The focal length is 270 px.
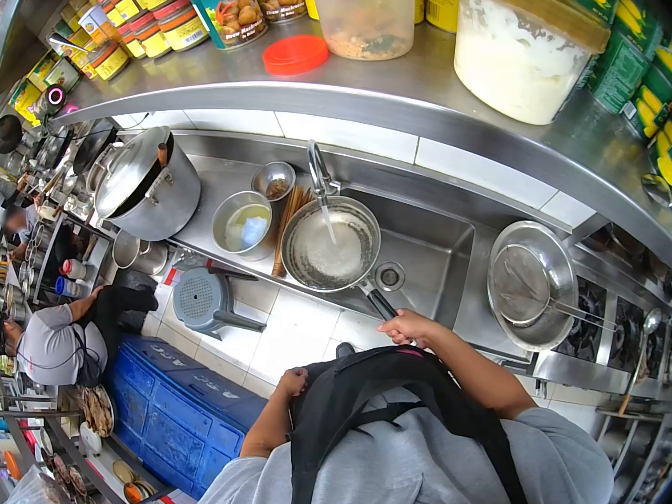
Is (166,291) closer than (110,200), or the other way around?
(110,200)

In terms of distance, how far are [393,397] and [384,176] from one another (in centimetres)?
62.4

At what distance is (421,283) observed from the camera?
1.003m

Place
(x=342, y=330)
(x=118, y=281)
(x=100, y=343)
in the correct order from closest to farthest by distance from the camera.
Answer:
1. (x=100, y=343)
2. (x=342, y=330)
3. (x=118, y=281)

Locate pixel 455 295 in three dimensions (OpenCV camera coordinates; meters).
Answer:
(0.444, 0.156, 0.934)

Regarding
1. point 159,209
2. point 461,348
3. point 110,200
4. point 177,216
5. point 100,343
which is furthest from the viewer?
point 100,343

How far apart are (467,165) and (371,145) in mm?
279

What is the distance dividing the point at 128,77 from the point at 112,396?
147.6 cm

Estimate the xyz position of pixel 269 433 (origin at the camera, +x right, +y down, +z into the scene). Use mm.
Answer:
(-128, 365, 450)

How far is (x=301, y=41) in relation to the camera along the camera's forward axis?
8.18 inches

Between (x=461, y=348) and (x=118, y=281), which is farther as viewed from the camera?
(x=118, y=281)

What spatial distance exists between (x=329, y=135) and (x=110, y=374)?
1.551 m

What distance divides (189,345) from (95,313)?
2.270 feet

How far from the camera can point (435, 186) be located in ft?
2.419

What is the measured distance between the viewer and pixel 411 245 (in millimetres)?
1061

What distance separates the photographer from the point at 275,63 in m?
0.214

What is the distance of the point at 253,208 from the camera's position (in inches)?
34.03

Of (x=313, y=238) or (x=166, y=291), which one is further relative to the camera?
(x=166, y=291)

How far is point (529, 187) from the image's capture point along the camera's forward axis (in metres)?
0.611

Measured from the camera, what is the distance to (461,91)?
0.616ft

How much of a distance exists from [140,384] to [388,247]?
4.473 feet

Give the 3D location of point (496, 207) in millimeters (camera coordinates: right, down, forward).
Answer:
(465, -128, 689)

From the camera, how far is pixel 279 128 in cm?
76.3
